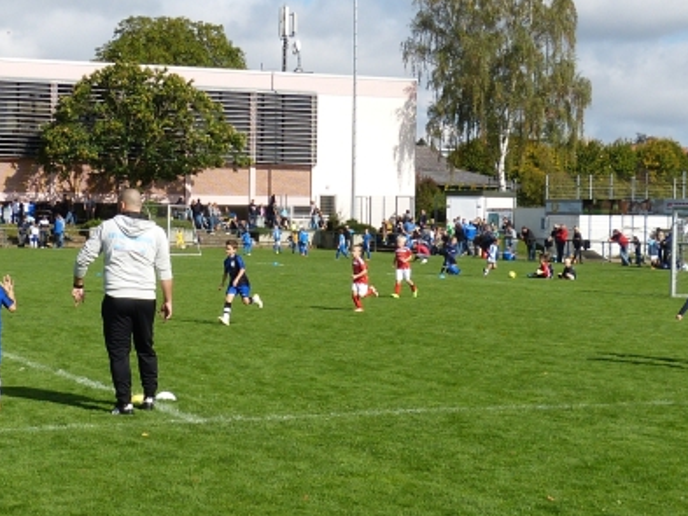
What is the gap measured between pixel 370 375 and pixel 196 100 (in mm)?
58079

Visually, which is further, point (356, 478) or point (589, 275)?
point (589, 275)

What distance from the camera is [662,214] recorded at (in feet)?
185

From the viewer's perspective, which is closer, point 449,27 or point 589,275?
point 589,275

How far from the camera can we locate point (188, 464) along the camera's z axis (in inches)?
381

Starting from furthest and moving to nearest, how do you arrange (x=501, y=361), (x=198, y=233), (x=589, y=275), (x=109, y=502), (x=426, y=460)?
(x=198, y=233) > (x=589, y=275) > (x=501, y=361) > (x=426, y=460) > (x=109, y=502)

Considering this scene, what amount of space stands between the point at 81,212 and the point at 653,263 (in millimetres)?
34258

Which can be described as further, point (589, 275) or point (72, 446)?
point (589, 275)

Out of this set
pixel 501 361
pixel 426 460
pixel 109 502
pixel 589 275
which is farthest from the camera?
pixel 589 275

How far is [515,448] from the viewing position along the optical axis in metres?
10.6

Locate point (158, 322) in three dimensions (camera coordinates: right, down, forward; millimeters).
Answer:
(-2941, 1025, 21623)

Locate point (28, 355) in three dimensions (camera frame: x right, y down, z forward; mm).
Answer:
(-3770, 1173, 16263)

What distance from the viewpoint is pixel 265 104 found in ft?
259

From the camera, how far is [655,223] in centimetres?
5798

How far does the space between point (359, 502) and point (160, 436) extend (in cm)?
271

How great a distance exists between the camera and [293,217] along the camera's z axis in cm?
7619

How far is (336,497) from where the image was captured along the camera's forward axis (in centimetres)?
873

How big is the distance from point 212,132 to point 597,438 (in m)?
62.4

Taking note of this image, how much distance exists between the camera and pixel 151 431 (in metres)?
11.0

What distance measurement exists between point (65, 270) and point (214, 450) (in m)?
30.0

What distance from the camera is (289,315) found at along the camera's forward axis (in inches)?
940

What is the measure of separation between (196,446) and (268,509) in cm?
219

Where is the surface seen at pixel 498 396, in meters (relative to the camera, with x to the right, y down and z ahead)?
(1.51, 1.36, 13.65)
